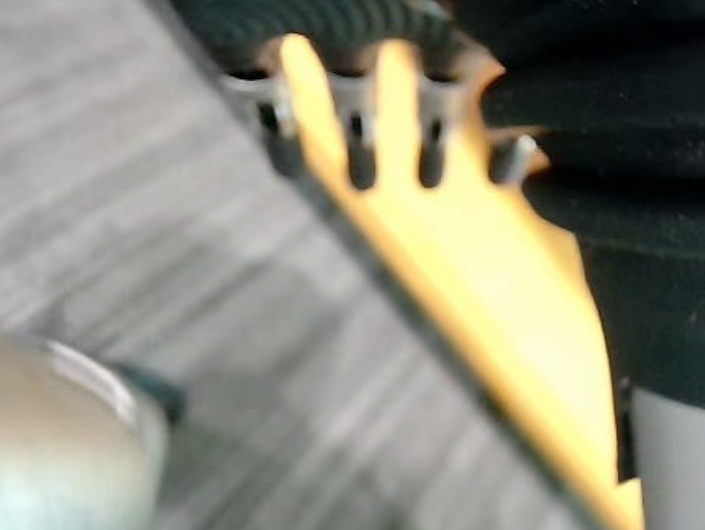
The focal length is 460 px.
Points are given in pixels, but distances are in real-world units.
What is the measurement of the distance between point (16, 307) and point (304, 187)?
0.336 meters

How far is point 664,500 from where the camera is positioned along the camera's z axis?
3.08 inches

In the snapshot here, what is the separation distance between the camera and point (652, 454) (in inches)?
2.92

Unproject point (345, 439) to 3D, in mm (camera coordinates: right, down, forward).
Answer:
(-7, 212, 558)

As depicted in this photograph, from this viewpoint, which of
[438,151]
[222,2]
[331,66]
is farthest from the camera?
[438,151]

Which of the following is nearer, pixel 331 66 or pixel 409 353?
pixel 331 66

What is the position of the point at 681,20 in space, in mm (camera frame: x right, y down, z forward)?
(35, -26, 47)

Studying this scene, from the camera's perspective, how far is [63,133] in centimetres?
52.4

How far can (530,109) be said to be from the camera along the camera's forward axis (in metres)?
0.066

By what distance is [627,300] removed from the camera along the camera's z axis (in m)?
0.069

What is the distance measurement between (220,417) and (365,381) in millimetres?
179

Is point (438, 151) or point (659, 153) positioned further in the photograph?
point (438, 151)

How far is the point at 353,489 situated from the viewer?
54.7 centimetres

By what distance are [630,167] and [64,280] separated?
1.777 ft

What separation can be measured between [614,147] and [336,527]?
1.871ft

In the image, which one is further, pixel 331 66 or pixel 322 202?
pixel 322 202

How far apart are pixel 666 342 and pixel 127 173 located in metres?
0.572

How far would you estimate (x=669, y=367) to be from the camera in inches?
2.64

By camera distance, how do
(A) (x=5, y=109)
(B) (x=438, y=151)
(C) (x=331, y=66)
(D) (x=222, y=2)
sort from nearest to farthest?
(D) (x=222, y=2) → (C) (x=331, y=66) → (B) (x=438, y=151) → (A) (x=5, y=109)

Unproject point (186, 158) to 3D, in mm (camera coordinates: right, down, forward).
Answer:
(-197, -128, 569)

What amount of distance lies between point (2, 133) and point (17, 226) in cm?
10.2

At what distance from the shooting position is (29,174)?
501 mm

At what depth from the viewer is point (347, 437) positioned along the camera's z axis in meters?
0.560
